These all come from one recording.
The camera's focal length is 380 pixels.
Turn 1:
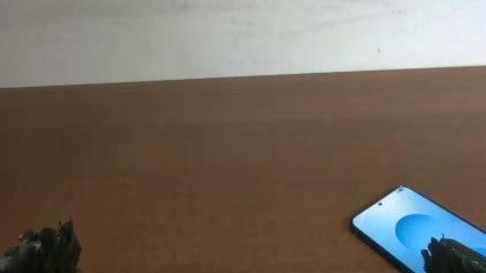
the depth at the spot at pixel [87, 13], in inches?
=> 23.2 inches
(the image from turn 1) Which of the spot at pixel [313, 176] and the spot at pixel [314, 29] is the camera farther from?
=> the spot at pixel [314, 29]
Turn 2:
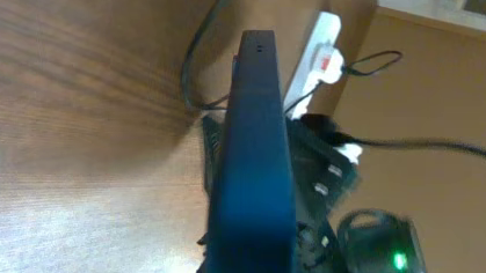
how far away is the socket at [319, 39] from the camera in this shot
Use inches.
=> 23.1 inches
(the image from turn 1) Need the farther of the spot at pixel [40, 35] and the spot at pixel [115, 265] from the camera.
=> the spot at pixel [40, 35]
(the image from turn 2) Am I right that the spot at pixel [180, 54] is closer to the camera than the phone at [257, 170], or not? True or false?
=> false
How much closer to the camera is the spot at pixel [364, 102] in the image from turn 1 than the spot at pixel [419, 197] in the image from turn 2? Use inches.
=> 14.1 inches
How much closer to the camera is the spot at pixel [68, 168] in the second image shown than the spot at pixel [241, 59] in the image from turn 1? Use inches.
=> 13.3 inches
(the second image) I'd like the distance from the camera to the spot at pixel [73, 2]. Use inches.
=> 8.7 inches
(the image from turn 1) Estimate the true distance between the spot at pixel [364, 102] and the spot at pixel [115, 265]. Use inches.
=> 14.4 inches
